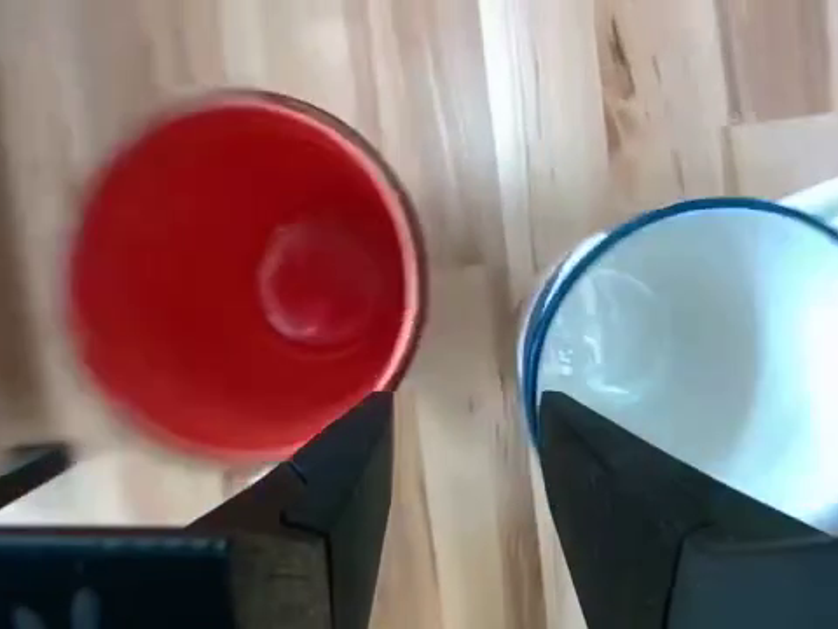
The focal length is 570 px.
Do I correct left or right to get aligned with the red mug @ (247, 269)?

left

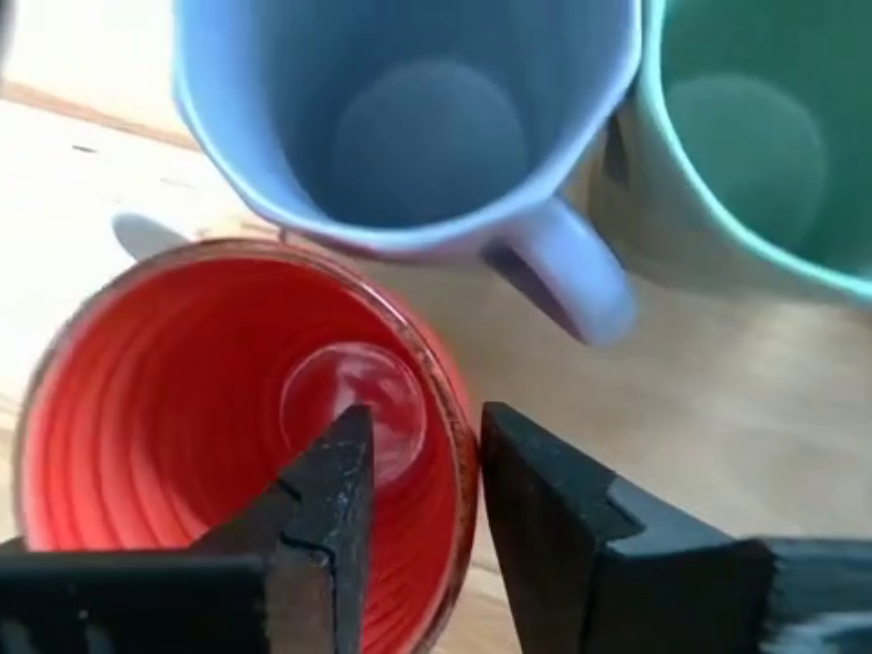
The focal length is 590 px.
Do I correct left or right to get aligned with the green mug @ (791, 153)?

right

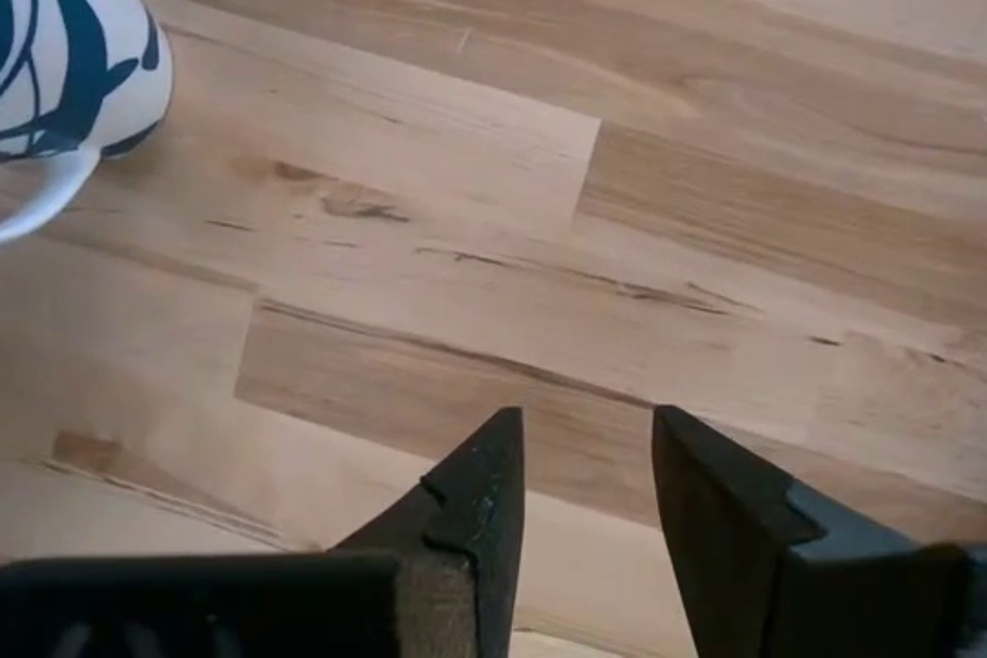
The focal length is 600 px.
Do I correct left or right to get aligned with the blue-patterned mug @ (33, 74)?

left

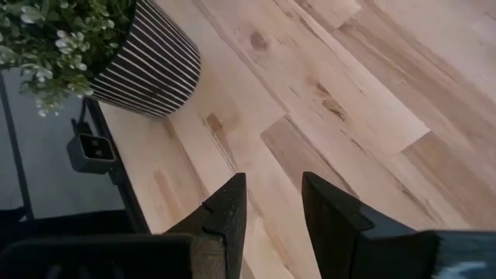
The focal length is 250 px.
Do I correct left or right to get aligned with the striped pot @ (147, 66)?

left

